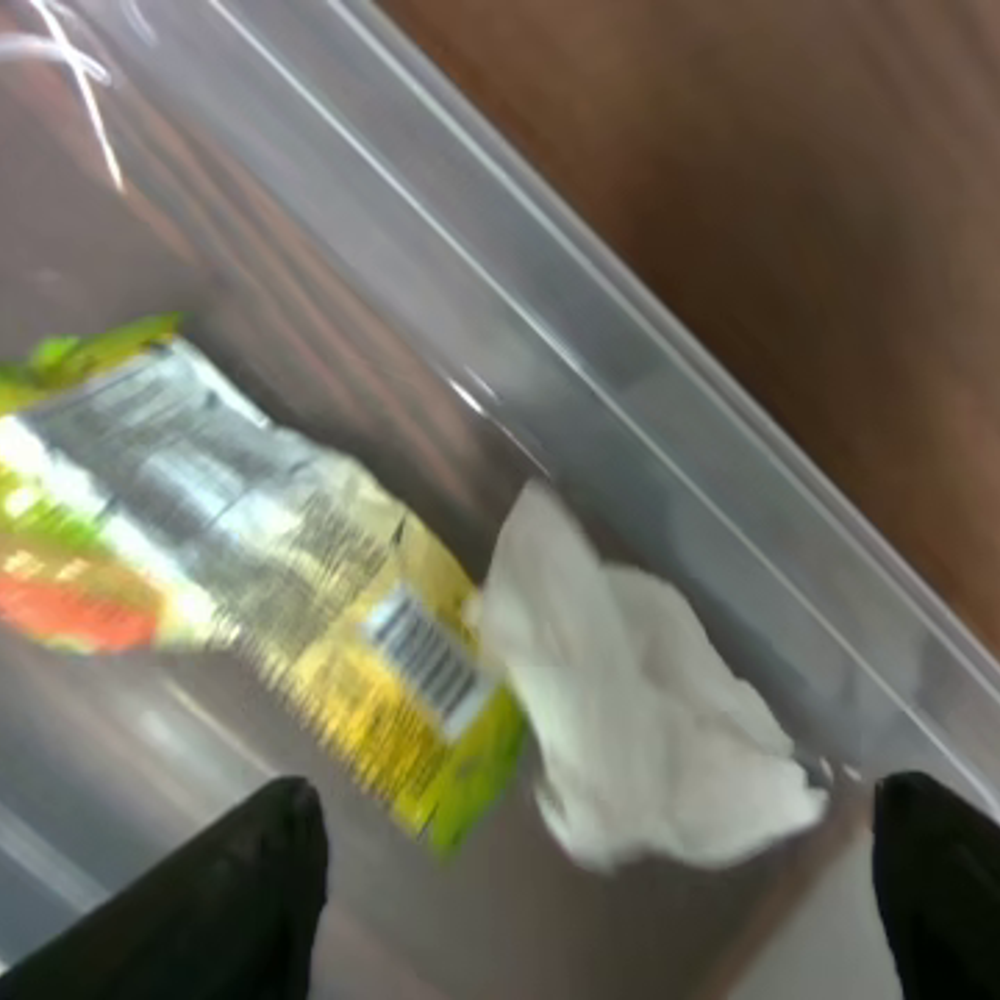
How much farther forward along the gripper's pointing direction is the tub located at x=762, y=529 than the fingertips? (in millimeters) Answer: 83 mm.
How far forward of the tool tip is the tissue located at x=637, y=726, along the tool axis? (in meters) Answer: 0.095 m.
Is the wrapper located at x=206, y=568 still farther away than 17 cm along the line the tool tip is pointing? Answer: No.
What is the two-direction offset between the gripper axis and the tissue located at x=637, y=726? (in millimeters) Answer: Right by 9 mm, then down by 67 mm.
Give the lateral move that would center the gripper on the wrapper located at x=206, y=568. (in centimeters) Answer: Left by 7.6 cm.
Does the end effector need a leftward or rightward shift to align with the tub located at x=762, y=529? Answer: Right.
